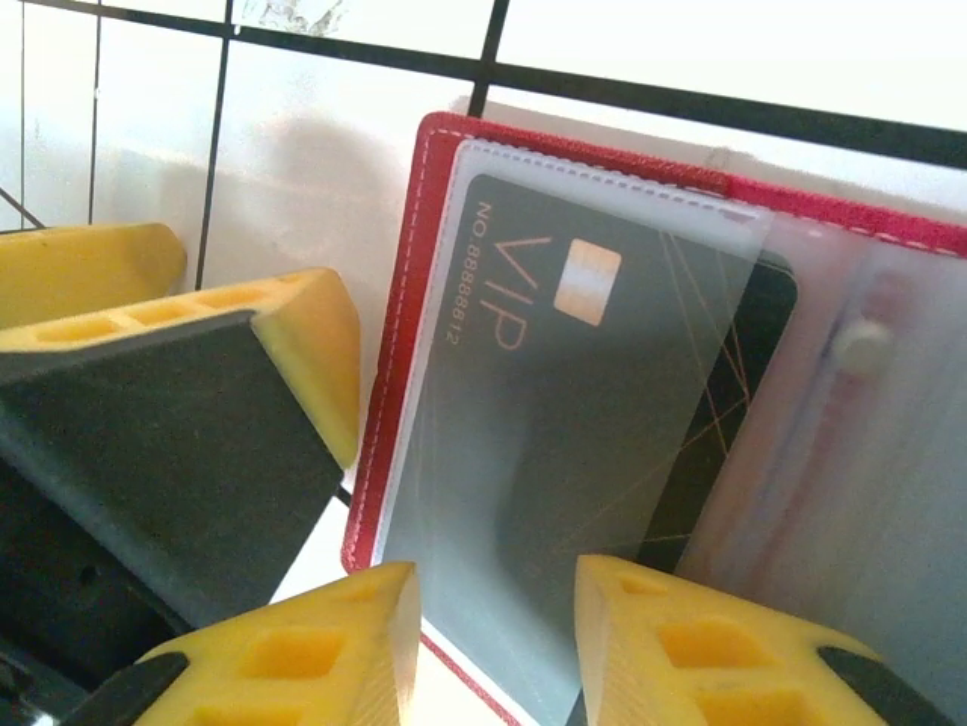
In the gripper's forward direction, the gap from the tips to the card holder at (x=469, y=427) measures 0.026 metres.
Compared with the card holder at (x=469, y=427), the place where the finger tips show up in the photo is lower.
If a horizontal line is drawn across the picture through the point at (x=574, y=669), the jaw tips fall above it.
